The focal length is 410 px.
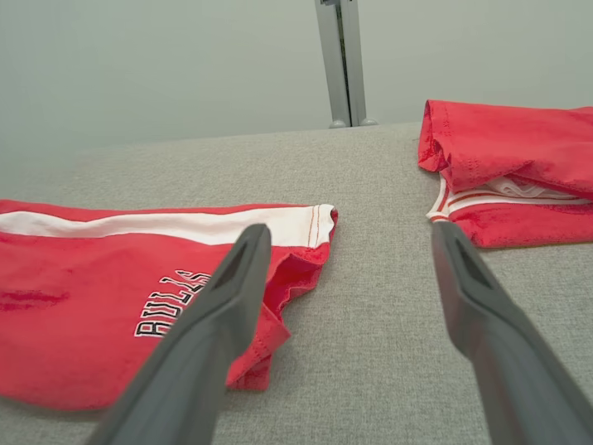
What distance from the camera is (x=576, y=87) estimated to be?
2.406 ft

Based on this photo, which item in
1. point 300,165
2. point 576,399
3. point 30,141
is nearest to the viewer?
point 576,399

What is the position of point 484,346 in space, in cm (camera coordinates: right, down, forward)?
(3.5, 2.3, 7.4)

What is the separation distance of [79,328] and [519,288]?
0.265 metres

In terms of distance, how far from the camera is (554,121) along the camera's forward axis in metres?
0.348

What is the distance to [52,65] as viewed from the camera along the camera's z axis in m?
0.925

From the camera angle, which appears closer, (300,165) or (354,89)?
(300,165)

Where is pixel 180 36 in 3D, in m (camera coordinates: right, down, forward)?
(-0.235, -0.376, 0.835)

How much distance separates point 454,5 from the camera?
0.698 m

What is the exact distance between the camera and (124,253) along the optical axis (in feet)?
0.969

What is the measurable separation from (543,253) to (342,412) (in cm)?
16.9

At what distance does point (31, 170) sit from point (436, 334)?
1.789 feet

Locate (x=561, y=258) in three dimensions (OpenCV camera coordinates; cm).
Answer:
(17.6, 2.4, 25.8)

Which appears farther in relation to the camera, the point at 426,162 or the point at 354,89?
the point at 354,89

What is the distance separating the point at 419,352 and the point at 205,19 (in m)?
0.785

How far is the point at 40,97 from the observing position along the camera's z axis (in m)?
0.980

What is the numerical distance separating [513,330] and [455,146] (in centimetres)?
30.6

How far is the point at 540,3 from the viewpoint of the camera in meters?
0.666

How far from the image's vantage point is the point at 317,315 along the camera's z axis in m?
0.262

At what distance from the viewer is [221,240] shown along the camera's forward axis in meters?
0.320

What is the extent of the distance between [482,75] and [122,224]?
71.5cm

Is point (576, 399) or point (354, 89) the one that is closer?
point (576, 399)

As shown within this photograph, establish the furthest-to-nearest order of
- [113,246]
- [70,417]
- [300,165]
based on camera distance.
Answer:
[300,165] → [113,246] → [70,417]
